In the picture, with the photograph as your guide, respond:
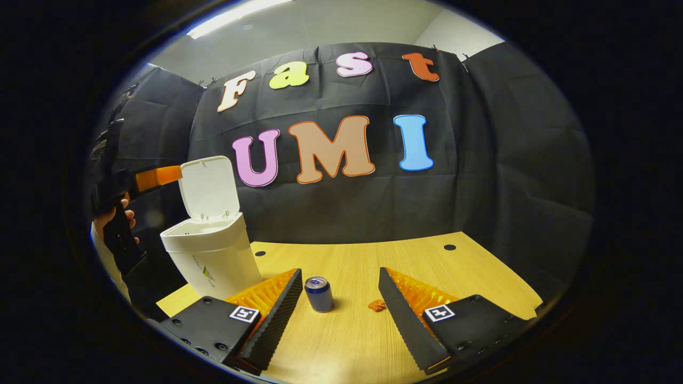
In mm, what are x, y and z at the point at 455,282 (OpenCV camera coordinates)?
(366, 258, 404)

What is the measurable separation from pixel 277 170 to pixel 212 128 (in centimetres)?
56.8

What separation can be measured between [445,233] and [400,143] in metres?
0.55

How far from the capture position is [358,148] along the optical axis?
0.73m

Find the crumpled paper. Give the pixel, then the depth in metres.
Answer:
(376, 305), 0.376 metres

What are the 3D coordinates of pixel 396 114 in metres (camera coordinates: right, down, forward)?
(0.274, -0.493, 0.674)

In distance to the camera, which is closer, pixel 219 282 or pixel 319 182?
pixel 219 282

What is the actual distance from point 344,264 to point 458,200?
65.0cm

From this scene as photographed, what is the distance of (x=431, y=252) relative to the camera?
2.057ft

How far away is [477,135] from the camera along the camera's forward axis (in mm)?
625

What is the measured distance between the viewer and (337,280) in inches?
21.10

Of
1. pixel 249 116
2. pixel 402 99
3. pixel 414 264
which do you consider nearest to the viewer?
pixel 414 264

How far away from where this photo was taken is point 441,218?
2.488 ft

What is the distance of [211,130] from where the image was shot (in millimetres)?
747

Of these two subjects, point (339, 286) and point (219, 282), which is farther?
point (339, 286)

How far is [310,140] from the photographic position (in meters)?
0.73

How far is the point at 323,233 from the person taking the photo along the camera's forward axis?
2.760ft

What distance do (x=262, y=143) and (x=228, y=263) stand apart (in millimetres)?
684
